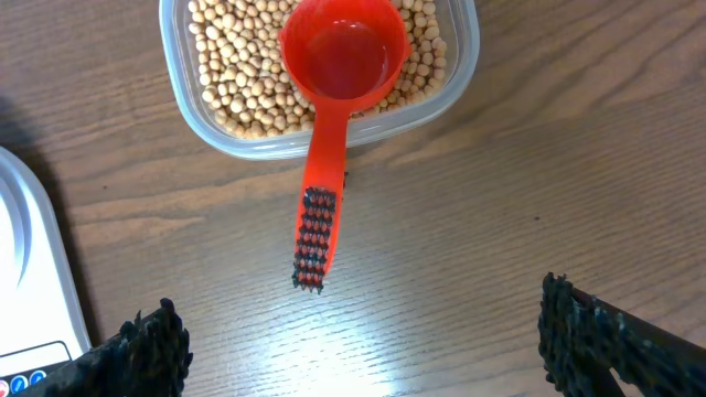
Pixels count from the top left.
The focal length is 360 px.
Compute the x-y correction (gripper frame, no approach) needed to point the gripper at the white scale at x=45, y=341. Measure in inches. The alignment correction needed for the white scale at x=45, y=341 in the gripper's frame is 8.1 in left and 4.7 in down.
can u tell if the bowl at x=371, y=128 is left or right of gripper To center on the bowl at x=371, y=128, the arm must translate right.
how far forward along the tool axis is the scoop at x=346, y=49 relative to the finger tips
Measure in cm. Along where the gripper points, the separation between its tips and the scoop at x=346, y=49 is 15.0 cm.
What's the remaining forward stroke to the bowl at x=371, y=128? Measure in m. The forward distance from the fingertips along the tool axis to the bowl at x=371, y=128 is 0.112 m.
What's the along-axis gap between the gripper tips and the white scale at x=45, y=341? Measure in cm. The remaining forward travel before the fingers are even with the white scale at x=45, y=341 is 10.5 cm.
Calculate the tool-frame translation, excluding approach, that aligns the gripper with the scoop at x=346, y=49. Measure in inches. The in-plane displacement from the gripper axis to the scoop at x=346, y=49 amounts to 0.1 in left and 2.5 in up.
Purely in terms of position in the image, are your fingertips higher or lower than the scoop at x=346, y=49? In the image, the fingertips appear lower than the scoop at x=346, y=49.
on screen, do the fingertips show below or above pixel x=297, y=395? In the 2D image, the fingertips are above pixel x=297, y=395.
